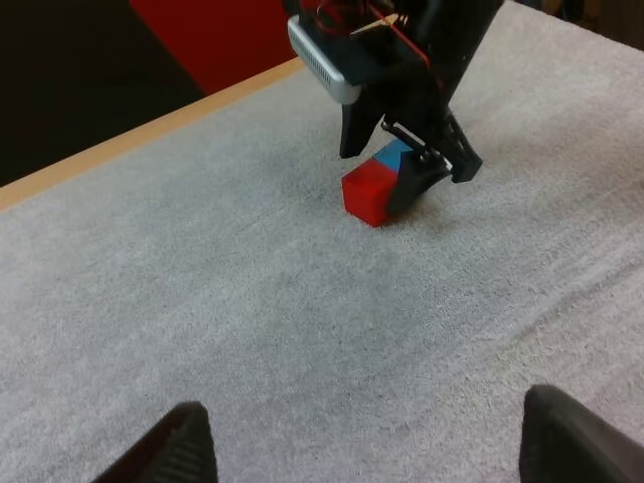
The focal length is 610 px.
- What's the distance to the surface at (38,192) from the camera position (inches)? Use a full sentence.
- From where the picture was taken, the surface at (38,192) is about 25.8 inches away.
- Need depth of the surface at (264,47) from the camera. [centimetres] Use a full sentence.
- The range from the camera to the surface at (264,47) is 111.5 centimetres.
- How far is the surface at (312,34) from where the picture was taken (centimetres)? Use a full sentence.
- The z-distance from the camera to the surface at (312,34) is 44.0 centimetres.
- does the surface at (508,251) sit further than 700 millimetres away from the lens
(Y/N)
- N
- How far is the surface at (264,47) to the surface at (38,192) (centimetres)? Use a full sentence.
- From the surface at (264,47) to the surface at (38,192) it is 58.3 centimetres.
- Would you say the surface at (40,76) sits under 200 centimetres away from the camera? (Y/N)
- Y
